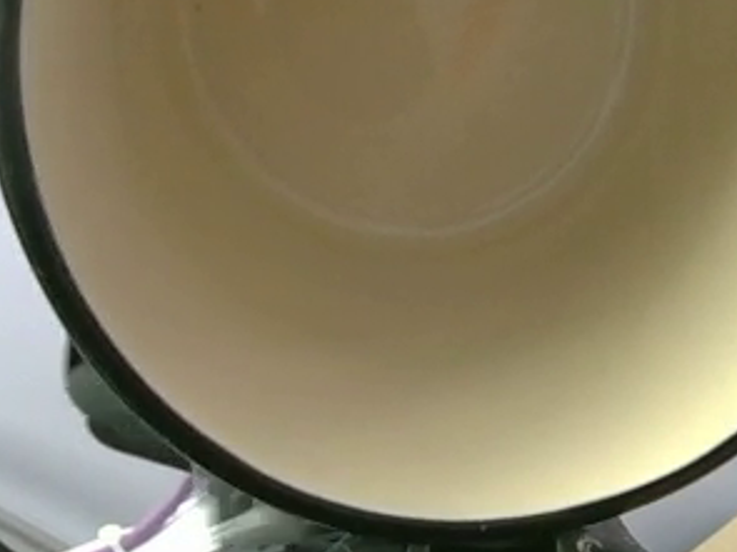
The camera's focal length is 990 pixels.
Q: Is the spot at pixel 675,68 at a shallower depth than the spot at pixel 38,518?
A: Yes.
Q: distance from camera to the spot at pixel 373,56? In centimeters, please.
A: 13.8 cm.
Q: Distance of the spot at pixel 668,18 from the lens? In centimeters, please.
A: 12.9 cm.
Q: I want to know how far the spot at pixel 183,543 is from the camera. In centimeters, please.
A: 38.0 cm.
